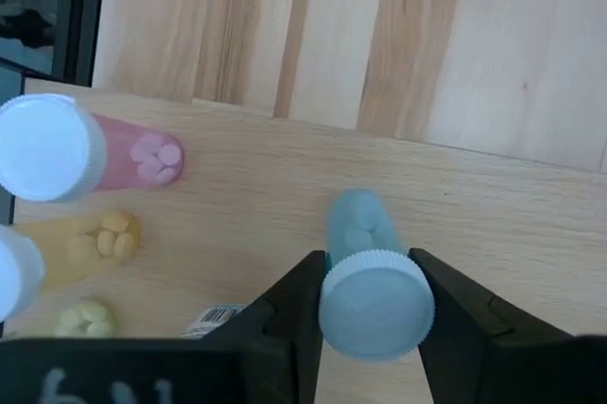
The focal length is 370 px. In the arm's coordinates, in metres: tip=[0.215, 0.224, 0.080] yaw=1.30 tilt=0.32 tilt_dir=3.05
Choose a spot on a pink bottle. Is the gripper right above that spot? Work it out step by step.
Pink bottle: at (73, 152)
Spot straight below the gripper: (366, 267)
Offset right in the picture ≈ -0.071 m
Offset up in the picture ≈ 0.033 m
Picture right, in the arm's axes = (cos(yaw), sin(yaw)) = (cos(1.30), sin(1.30)) = (0.267, 0.964)
Picture up, in the arm's axes = (-sin(yaw), cos(yaw)) = (-0.964, 0.267)
Move = offset right × picture right + offset up × picture up = -0.071 × (0.267, 0.964) + 0.033 × (-0.964, 0.267) = (-0.051, -0.060) m
New position = tip + move = (0.215, 0.224) + (-0.051, -0.060) = (0.164, 0.164) m
Distance to move = √((-0.051)² + (-0.060)²) = 0.079 m
Lined up (within 0.02 m)? 0.079 ≥ 0.02, so no
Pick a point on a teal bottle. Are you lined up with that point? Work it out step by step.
Teal bottle: at (370, 282)
Spot straight below the gripper: (366, 267)
Offset right in the picture ≈ -0.001 m
Offset up in the picture ≈ 0.003 m
Picture right, in the arm's axes = (cos(yaw), sin(yaw)) = (cos(1.30), sin(1.30)) = (0.267, 0.964)
Picture up, in the arm's axes = (-sin(yaw), cos(yaw)) = (-0.964, 0.267)
Move = offset right × picture right + offset up × picture up = -0.001 × (0.267, 0.964) + 0.003 × (-0.964, 0.267) = (-0.003, 0.000) m
New position = tip + move = (0.215, 0.224) + (-0.003, 0.000) = (0.212, 0.224) m
Distance to move = √((-0.003)² + 0.000²) = 0.003 m
Lined up (within 0.02 m)? 0.003 < 0.02, so yes
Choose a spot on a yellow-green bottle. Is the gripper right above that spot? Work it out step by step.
Yellow-green bottle: at (84, 320)
Spot straight below the gripper: (366, 267)
Offset right in the picture ≈ -0.112 m
Offset up in the picture ≈ -0.029 m
Picture right, in the arm's axes = (cos(yaw), sin(yaw)) = (cos(1.30), sin(1.30)) = (0.267, 0.964)
Picture up, in the arm's axes = (-sin(yaw), cos(yaw)) = (-0.964, 0.267)
Move = offset right × picture right + offset up × picture up = -0.112 × (0.267, 0.964) + (-0.029) × (-0.964, 0.267) = (-0.002, -0.116) m
New position = tip + move = (0.215, 0.224) + (-0.002, -0.116) = (0.213, 0.108) m
Distance to move = √((-0.002)² + (-0.116)²) = 0.116 m
Lined up (within 0.02 m)? 0.116 ≥ 0.02, so no
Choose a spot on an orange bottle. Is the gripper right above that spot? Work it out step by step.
Orange bottle: at (34, 257)
Spot straight below the gripper: (366, 267)
Offset right in the picture ≈ -0.088 m
Offset up in the picture ≈ 0.006 m
Picture right, in the arm's axes = (cos(yaw), sin(yaw)) = (cos(1.30), sin(1.30)) = (0.267, 0.964)
Picture up, in the arm's axes = (-sin(yaw), cos(yaw)) = (-0.964, 0.267)
Move = offset right × picture right + offset up × picture up = -0.088 × (0.267, 0.964) + 0.006 × (-0.964, 0.267) = (-0.029, -0.083) m
New position = tip + move = (0.215, 0.224) + (-0.029, -0.083) = (0.186, 0.141) m
Distance to move = √((-0.029)² + (-0.083)²) = 0.088 m
Lined up (within 0.02 m)? 0.088 ≥ 0.02, so no
